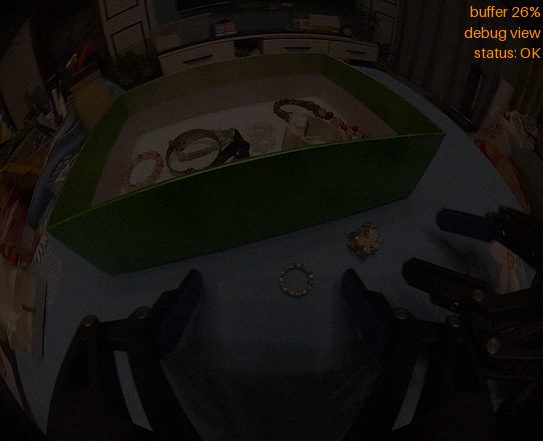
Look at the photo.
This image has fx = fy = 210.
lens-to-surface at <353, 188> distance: 12.3 centimeters
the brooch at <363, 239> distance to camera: 12.8 centimeters
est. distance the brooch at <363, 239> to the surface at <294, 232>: 4.9 centimeters
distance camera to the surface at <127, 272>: 13.0 centimeters
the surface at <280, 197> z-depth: 10.9 centimeters
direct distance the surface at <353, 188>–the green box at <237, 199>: 7.2 centimeters
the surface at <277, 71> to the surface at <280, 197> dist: 20.9 centimeters
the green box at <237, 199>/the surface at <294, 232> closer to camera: the green box at <237, 199>
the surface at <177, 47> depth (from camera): 108.3 centimeters
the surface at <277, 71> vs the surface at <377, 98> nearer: the surface at <377, 98>
